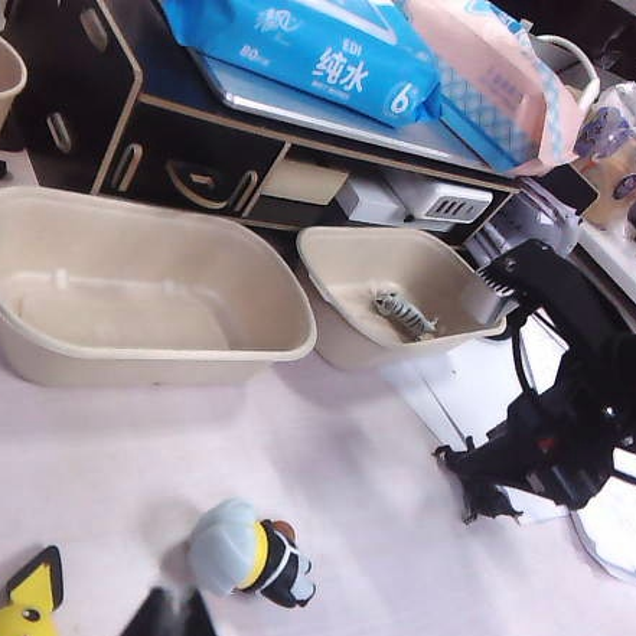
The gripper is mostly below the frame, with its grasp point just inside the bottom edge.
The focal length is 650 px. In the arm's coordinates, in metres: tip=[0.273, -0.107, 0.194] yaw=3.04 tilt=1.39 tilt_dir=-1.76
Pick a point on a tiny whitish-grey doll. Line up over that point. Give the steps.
Tiny whitish-grey doll: at (401, 309)
Spot straight below the gripper: below the image
Gap right in the image ≈ 0.206 m
Gap up in the image ≈ 0.357 m
Image right, in the arm's axes = (cos(yaw), sin(yaw)) = (cos(3.04), sin(3.04)) = (-0.995, 0.101)
Image up, in the arm's axes = (-sin(yaw), cos(yaw)) = (-0.101, -0.995)
Move = gap right × image right + gap up × image up = 0.206 × (-0.995, 0.101) + 0.357 × (-0.101, -0.995) = (-0.241, -0.334) m
Target = tip + move = (0.273, -0.107) + (-0.241, -0.334) = (0.032, -0.441) m
Length of the move = √((-0.241)² + (-0.334)²) = 0.412 m
Lined up already (within 0.02 m)? 0.412 ≥ 0.02, so no
